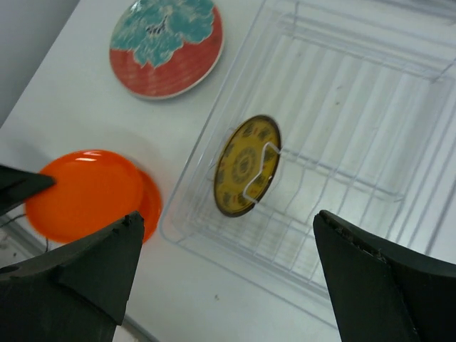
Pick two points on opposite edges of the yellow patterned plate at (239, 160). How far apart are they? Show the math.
Real size ≈ 14.3 cm
Edge pixels: (225, 214), (268, 117)
Size in the image = √((268 − 225)² + (214 − 117)²) = 106 px
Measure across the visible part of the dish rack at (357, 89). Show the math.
Real size ≈ 49.5 cm
Edge pixels: (266, 290), (400, 15)
Size in the image = √((400 − 266)² + (290 − 15)²) = 306 px
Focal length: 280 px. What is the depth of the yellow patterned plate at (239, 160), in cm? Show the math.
Depth = focal length × real size ÷ size in the image = 280 × 14.3 ÷ 106 = 37.8 cm
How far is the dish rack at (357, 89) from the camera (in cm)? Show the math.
Depth = focal length × real size ÷ size in the image = 280 × 49.5 ÷ 306 = 45.3 cm
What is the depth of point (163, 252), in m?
0.48
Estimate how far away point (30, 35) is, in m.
0.60
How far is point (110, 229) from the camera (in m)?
0.12
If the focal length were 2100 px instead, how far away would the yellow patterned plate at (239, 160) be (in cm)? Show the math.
Depth = focal length × real size ÷ size in the image = 2100 × 14.3 ÷ 106 = 283.3 cm
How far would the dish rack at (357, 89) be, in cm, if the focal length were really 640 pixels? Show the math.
Depth = focal length × real size ÷ size in the image = 640 × 49.5 ÷ 306 = 103.5 cm
